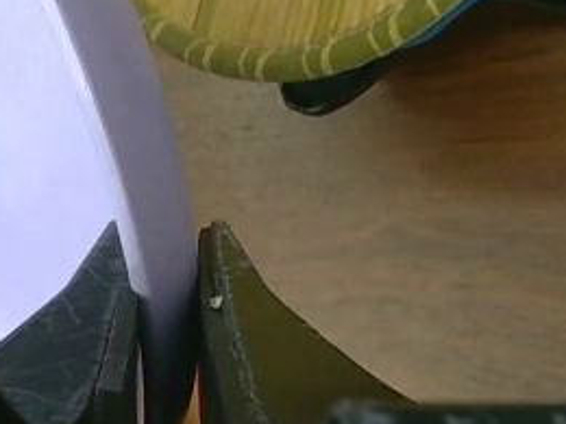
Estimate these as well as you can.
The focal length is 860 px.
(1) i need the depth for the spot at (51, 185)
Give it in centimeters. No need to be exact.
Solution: 16 cm
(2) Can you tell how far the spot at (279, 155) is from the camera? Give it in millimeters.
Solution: 357 mm
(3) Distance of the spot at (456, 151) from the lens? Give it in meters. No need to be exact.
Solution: 0.32 m
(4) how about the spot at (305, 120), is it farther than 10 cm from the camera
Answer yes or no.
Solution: yes
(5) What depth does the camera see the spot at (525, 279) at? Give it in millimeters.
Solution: 311 mm
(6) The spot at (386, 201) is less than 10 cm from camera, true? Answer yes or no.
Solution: no
